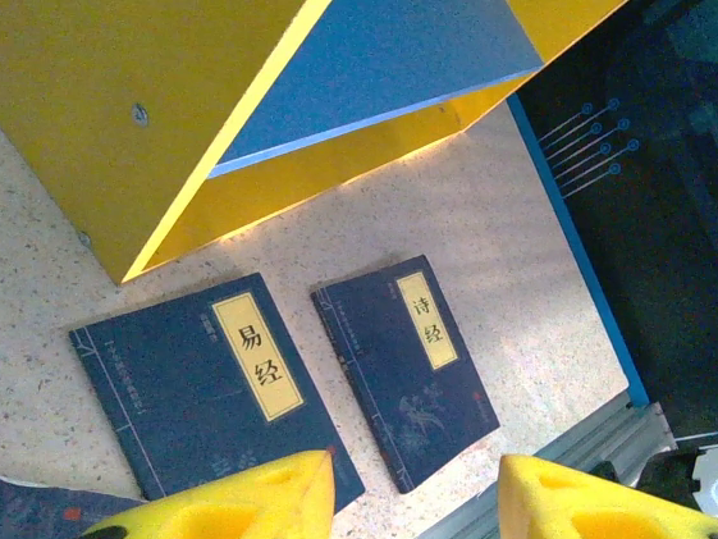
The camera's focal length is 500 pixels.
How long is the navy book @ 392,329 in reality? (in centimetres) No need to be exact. 18 cm
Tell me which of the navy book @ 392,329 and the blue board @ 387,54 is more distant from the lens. the navy book
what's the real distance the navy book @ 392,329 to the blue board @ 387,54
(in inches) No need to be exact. 9 in
